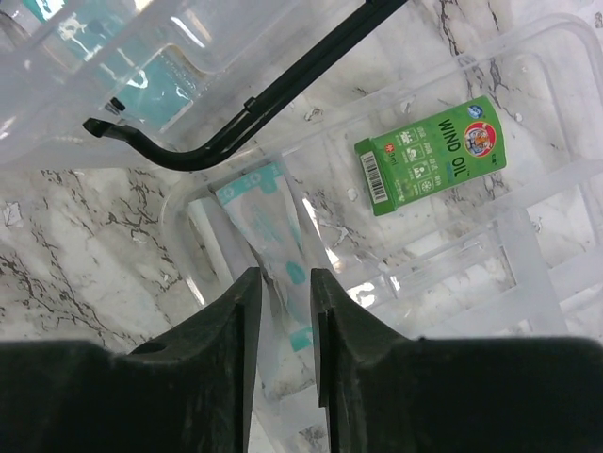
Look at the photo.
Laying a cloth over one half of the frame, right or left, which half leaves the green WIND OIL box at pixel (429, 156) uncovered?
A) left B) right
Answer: A) left
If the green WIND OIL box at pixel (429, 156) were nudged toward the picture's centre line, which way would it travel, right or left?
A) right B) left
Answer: B) left
